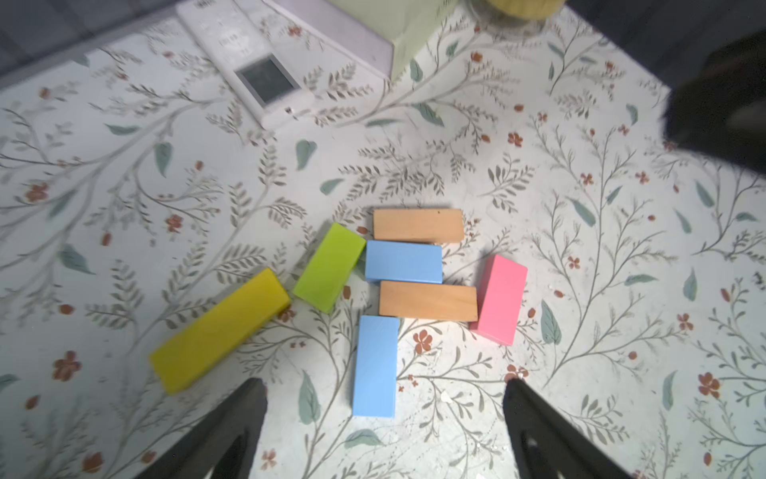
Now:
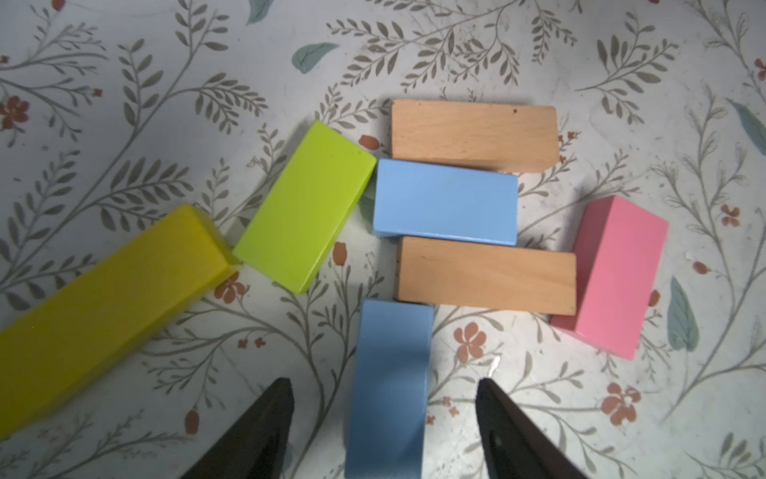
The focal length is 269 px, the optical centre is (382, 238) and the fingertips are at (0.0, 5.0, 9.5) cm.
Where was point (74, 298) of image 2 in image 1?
[203, 321]
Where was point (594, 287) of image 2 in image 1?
[487, 305]
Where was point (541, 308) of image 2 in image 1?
[458, 318]
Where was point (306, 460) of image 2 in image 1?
[329, 414]
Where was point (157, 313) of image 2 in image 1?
[248, 328]
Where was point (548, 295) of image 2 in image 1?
[461, 310]
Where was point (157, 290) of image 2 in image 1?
[253, 313]
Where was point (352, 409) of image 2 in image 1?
[355, 381]
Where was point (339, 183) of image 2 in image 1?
[347, 253]
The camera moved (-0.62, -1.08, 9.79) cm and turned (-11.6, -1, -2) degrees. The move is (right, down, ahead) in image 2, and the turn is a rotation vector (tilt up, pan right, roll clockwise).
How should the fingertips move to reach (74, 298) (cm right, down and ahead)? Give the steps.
In image 1: (203, 321)
Lens distortion: small
Without the rotation = (203, 321) rotated by (11.6, 1, 2) degrees = (215, 258)
Parallax in x = 215 - 74 = 141 px
Pixels from centre = 215 - 382 = -167 px
Depth = (focal length * move right - pixels from centre * move ahead) / parallax = (269 * (-0.62) - (-167) * 9.79) / 141 = (-166.78 - (-1634.93)) / 141 = 1468.15 / 141 = 10.4 cm
Right of the camera ~ -12.0 cm
Down from the camera ~ 2.2 cm
From the fingertips = (right, down, depth) - fingertips = (-12.0, 2.2, 10.4) - (0.0, 5.0, 9.5) = (-12.0, -2.8, 0.9) cm
Between the fingers? no
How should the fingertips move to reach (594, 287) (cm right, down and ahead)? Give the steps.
In image 1: (487, 305)
Lens distortion: small
Without the rotation = (487, 305) rotated by (11.6, 1, 2) degrees = (488, 253)
Parallax in x = 488 - 594 = -106 px
Pixels from centre = 488 - 382 = 106 px
Depth = (focal length * move right - pixels from centre * move ahead) / parallax = (269 * (-0.62) - 106 * 9.79) / (-106) = (-166.78 - 1037.74) / (-106) = -1204.52 / (-106) = 11.4 cm
Right of the camera = (x - centre x) * depth / focal length = (594 - 382) * 11.4 / 269 = 9.0 cm
Down from the camera = (y - centre y) * depth / focal length = (287 - 238) * 11.4 / 269 = 2.1 cm
From the fingertips = (right, down, depth) - fingertips = (9.0, 2.1, 11.4) - (0.0, 5.0, 9.5) = (9.0, -2.9, 1.9) cm
Between the fingers? no
